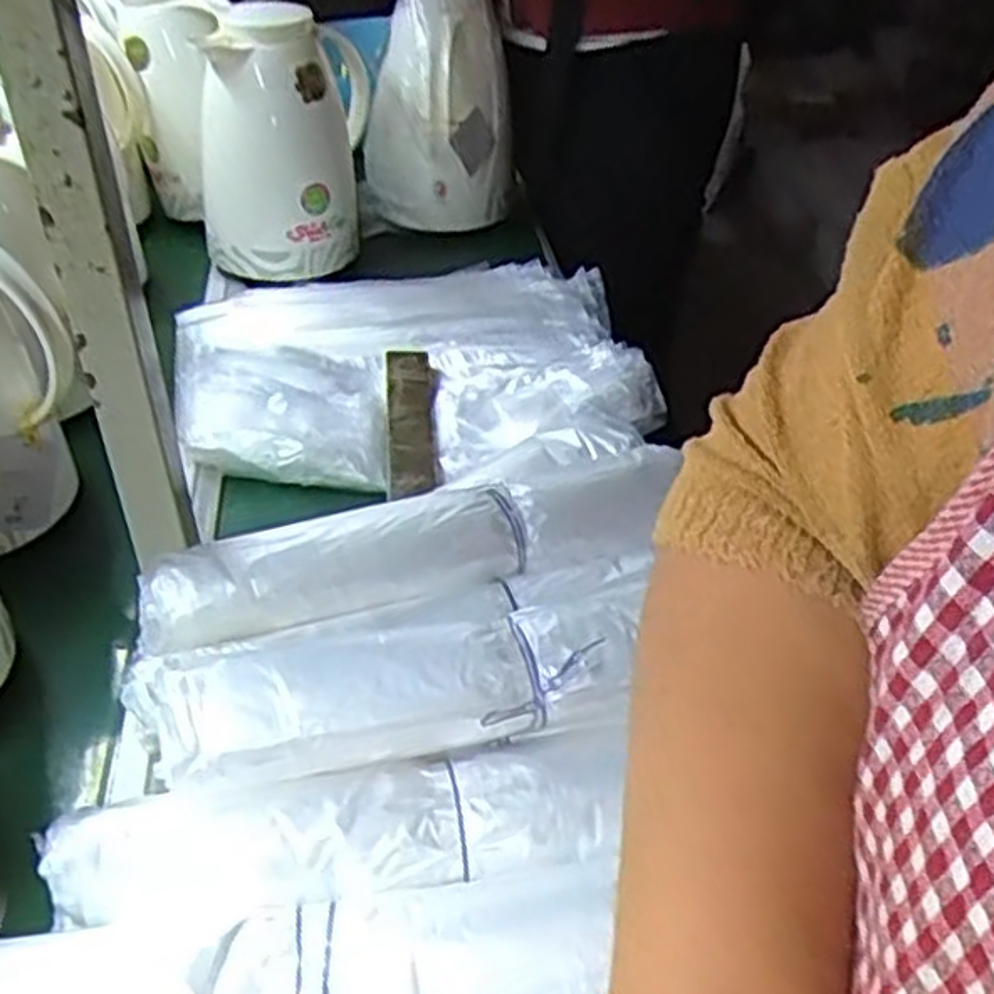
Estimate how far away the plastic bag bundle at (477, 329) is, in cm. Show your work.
Edge pixels: (176, 412), (651, 367)
Physical size ≈ 42.2 cm
Apparent size = √((651 - 176)² + (412 - 367)²) = 477 px
Focal length ≈ 1050 px
Distance = focal length × physical size / apparent size = 1050 × 42.2 / 477 = 92.9 cm
